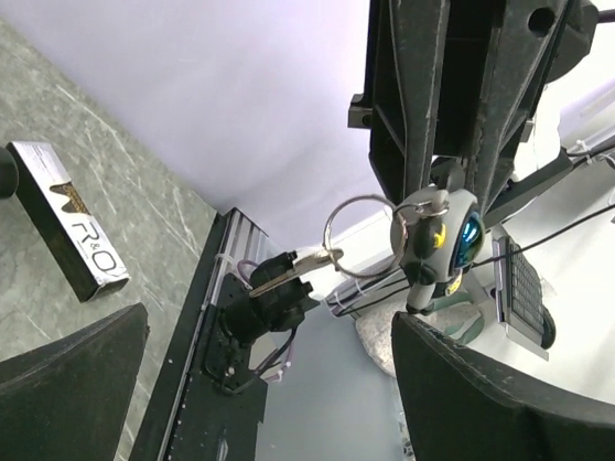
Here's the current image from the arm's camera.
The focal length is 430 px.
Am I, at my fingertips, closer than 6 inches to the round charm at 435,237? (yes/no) Yes.
